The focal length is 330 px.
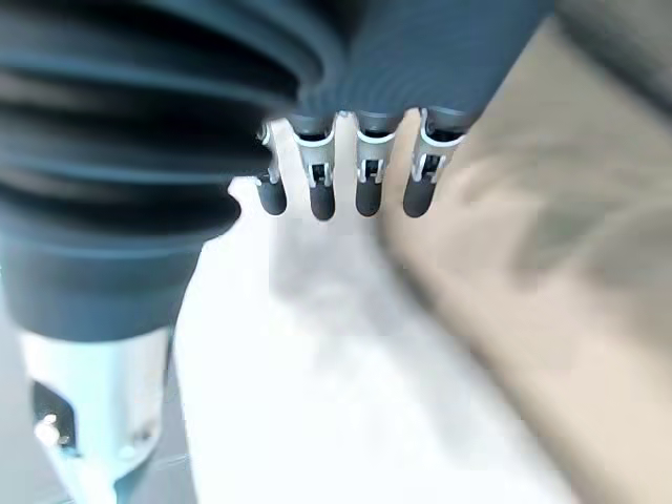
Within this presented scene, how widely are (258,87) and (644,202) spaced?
171 millimetres

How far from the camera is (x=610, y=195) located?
0.479ft

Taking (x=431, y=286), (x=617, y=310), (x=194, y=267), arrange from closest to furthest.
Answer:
(x=194, y=267) → (x=617, y=310) → (x=431, y=286)

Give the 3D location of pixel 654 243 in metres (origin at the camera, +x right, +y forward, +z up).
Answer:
(0.134, 0.132, 0.010)

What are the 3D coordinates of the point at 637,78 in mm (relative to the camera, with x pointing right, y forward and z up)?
(164, 168, 98)

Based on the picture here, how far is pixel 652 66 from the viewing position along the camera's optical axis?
166mm

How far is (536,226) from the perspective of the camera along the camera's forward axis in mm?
154

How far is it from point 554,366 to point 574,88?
0.473ft

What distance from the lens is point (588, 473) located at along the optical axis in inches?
5.16

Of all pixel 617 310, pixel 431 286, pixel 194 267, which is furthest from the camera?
pixel 431 286

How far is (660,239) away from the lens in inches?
5.18

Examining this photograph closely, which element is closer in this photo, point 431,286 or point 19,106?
point 19,106

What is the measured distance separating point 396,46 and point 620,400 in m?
0.151

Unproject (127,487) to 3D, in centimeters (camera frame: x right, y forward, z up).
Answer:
(-5.0, 8.6, -5.7)

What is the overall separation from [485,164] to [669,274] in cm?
8.8

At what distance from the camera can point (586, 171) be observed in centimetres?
15.5

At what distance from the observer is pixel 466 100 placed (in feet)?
0.255

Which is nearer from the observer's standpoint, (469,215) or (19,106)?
(19,106)

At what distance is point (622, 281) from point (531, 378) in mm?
53

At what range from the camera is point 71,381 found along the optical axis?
66 millimetres

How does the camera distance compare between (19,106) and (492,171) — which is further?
(492,171)

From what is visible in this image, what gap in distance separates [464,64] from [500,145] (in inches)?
4.98

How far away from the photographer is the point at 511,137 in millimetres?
174
